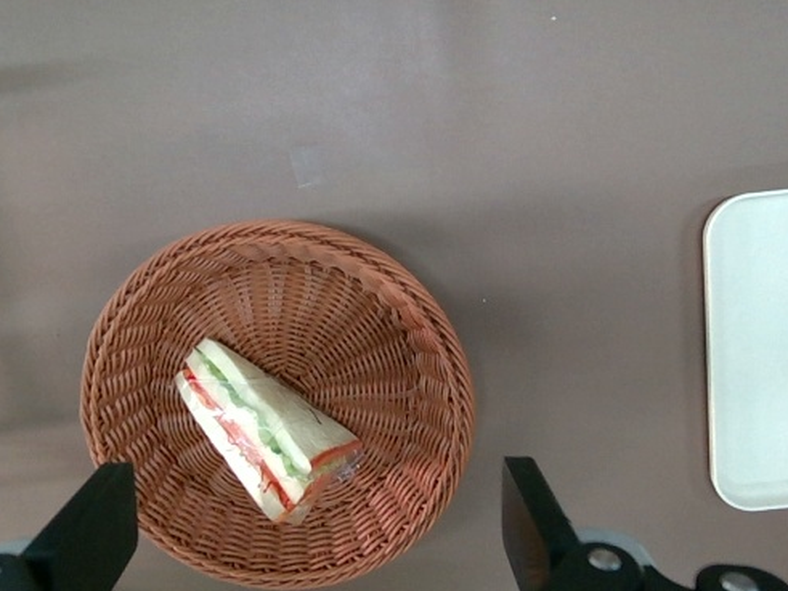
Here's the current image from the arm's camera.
the sandwich width (real) (inches) ... 2.7
the sandwich z-depth (inches) ... 16.7
the round reddish-brown wicker basket camera depth (inches) ... 19.5
